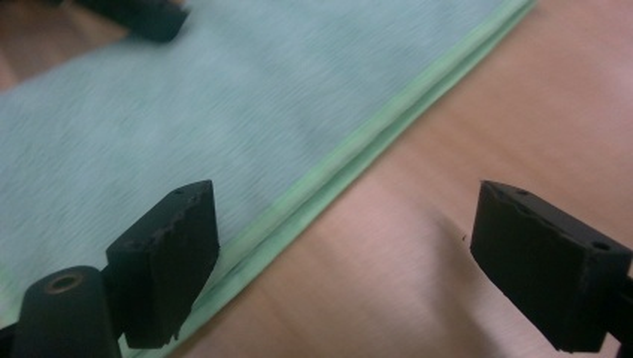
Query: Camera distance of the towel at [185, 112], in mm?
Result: I'd say 134 mm.
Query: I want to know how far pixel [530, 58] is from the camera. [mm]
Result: Roughly 138 mm from the viewpoint.
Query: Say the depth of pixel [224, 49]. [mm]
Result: 144 mm, roughly.
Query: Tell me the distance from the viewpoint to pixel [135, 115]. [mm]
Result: Estimated at 135 mm.
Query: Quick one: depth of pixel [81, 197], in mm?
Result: 121 mm, roughly.
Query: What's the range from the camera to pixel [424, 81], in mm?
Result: 130 mm.
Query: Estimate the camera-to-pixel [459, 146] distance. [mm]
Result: Roughly 123 mm.
